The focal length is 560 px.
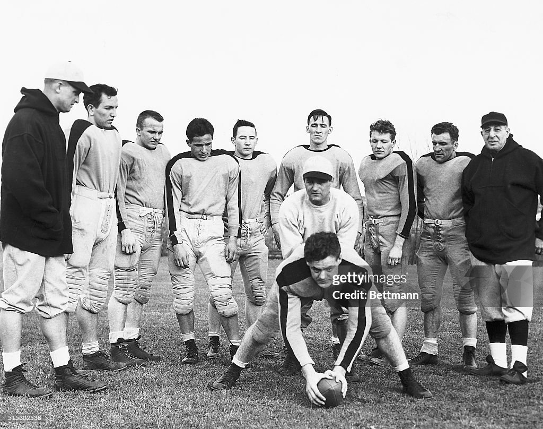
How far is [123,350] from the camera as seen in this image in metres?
6.34

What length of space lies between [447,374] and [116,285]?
3.71 m

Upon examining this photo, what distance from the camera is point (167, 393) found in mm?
5008

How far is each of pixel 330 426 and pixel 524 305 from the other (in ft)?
8.41

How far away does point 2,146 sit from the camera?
4770 millimetres

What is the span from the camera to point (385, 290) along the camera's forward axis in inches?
246

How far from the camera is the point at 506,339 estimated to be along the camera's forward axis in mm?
7762

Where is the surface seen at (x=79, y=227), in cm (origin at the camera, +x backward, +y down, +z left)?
(-553, 13, 190)

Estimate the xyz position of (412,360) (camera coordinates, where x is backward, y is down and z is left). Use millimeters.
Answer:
(-6230, 1626, -1578)

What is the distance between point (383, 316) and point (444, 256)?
1741 mm

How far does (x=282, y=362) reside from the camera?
6.33 meters

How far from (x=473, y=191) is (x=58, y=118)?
4.19 meters

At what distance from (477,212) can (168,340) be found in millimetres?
4462

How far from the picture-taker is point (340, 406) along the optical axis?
15.0 feet

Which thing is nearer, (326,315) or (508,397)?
(508,397)

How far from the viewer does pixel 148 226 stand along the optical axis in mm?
6430

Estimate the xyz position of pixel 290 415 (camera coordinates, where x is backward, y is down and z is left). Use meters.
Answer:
(-4.38, 1.58, -0.15)

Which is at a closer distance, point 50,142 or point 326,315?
point 50,142

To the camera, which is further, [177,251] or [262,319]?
[177,251]

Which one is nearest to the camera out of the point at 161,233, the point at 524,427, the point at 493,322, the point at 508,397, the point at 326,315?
the point at 524,427

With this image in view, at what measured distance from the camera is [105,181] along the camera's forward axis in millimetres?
5797

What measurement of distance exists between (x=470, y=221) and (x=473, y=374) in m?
1.56

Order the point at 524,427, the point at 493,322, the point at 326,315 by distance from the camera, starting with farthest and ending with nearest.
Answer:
the point at 326,315, the point at 493,322, the point at 524,427
